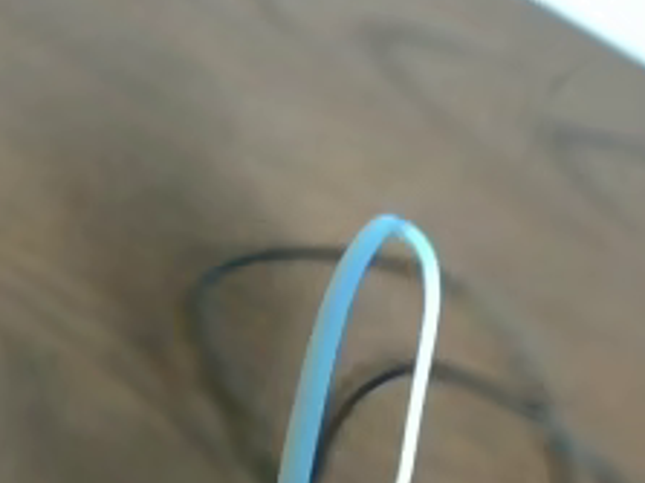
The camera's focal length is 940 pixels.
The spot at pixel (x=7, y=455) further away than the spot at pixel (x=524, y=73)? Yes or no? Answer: No.
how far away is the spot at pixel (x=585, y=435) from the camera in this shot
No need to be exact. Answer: Roughly 44 cm.
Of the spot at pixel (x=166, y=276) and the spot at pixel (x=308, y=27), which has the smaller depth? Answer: The spot at pixel (x=166, y=276).
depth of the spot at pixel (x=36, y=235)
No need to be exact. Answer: Roughly 38 cm.
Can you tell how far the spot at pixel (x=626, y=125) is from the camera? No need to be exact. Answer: Roughly 56 cm.
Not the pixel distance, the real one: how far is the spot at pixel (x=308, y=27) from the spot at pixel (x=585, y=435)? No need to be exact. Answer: Roughly 25 cm.
